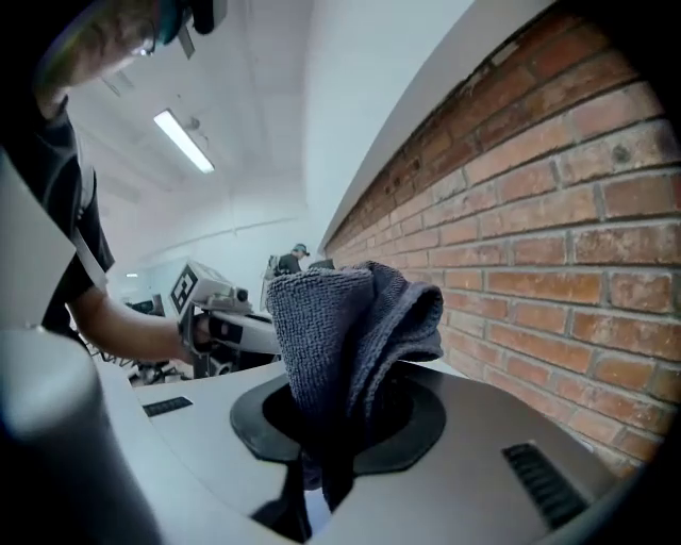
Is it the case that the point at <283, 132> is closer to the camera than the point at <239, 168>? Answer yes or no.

yes

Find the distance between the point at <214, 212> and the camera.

2.19 m

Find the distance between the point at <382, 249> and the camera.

0.74 m

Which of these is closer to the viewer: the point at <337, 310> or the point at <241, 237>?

the point at <337, 310>

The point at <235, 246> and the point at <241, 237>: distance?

0.16 m

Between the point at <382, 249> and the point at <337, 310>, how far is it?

0.72 m

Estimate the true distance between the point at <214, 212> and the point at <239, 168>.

0.84 m

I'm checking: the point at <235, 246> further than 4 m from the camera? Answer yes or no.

no

